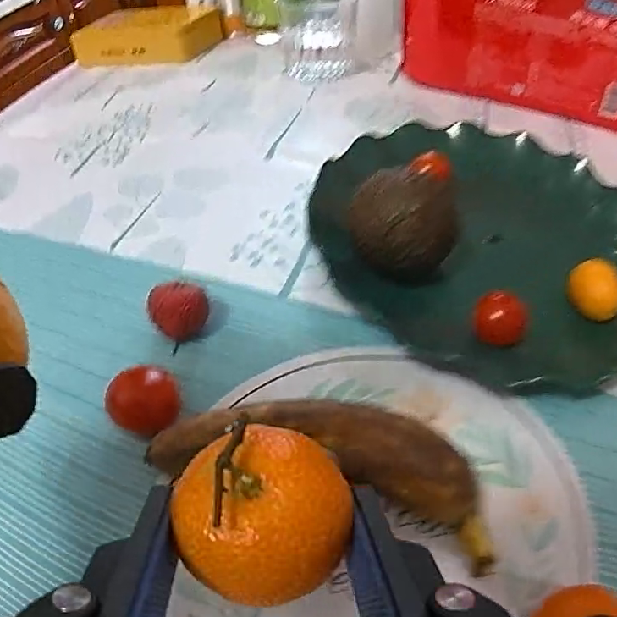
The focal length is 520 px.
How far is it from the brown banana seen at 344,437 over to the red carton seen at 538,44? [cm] 41.8 cm
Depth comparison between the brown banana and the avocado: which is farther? the avocado
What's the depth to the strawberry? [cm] 26.7 cm
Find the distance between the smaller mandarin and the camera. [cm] 9.8 cm
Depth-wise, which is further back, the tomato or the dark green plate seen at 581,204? the dark green plate
